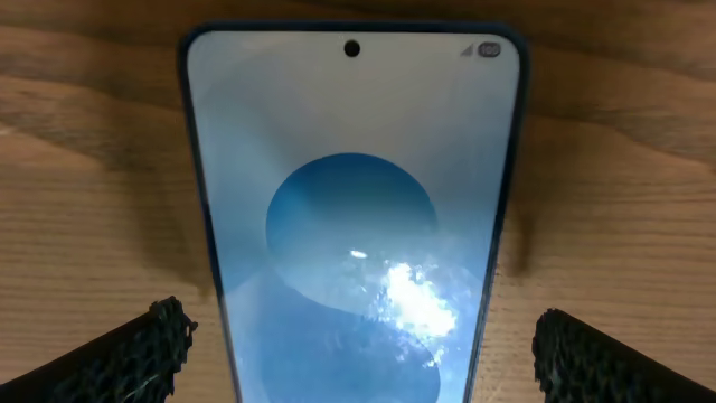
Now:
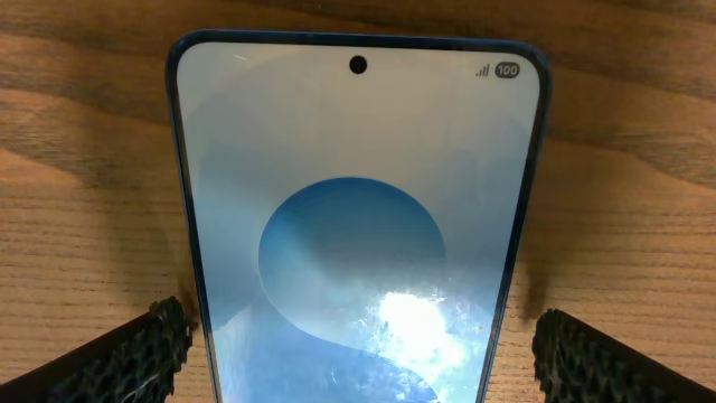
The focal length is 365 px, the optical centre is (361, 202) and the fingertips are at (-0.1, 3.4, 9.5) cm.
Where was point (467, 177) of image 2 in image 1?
[455, 153]
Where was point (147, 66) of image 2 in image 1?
[158, 55]
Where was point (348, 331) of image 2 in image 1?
[349, 298]
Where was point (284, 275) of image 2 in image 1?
[289, 246]
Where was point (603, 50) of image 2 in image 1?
[580, 29]
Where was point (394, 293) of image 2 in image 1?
[391, 262]
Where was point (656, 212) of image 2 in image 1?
[635, 182]
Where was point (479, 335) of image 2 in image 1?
[471, 299]
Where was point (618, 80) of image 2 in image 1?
[594, 56]
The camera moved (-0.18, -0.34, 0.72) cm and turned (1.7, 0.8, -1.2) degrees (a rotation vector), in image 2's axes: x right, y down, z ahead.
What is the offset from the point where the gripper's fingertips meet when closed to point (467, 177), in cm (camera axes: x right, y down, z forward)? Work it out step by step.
Same point in image 1: (455, 153)
Lens distortion: small
With the camera's turn undone = (455, 153) rotated by (-1.7, -0.8, 1.2) degrees = (450, 166)
Disparity in x = 450 - 467 = -17 px
Pixels from centre = 450 - 361 = 89 px
Depth = (focal length · move right - pixels from centre · move ahead) / disparity = (365 · (-0.18) - 89 · 0.72) / (-17) = (-65.7 - 64.08) / (-17) = -129.78 / (-17) = 7.6 cm
Right of the camera = (x - centre x) · depth / focal length = (467 - 361) · 7.6 / 365 = 2.2 cm
Down from the camera = (y - centre y) · depth / focal length = (177 - 202) · 7.6 / 365 = -0.5 cm
Offset = (right, down, depth) - fingertips = (2.2, -0.5, 7.6) - (-0.1, 3.4, 9.5) = (2.3, -3.9, -1.9) cm
Between the fingers? no
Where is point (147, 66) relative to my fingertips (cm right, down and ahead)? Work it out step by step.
Same point in image 1: (158, 55)
Lens distortion: small
With the camera's turn undone = (158, 55) rotated by (-1.7, -0.8, 1.2) degrees = (157, 62)
Disparity in x = 157 - 147 = 10 px
Pixels from centre = 157 - 361 = -204 px
Depth = (focal length · move right - pixels from centre · move ahead) / disparity = (365 · (-0.18) - (-204) · 0.72) / 10 = (-65.7 - (-146.88)) / 10 = 81.18 / 10 = 8.1 cm
Right of the camera = (x - centre x) · depth / focal length = (147 - 361) · 8.1 / 365 = -4.7 cm
Down from the camera = (y - centre y) · depth / focal length = (66 - 202) · 8.1 / 365 = -3.0 cm
Offset = (right, down, depth) - fingertips = (-4.7, -3.0, 8.1) - (-0.1, 3.4, 9.5) = (-4.6, -6.4, -1.4) cm
Between the fingers? no
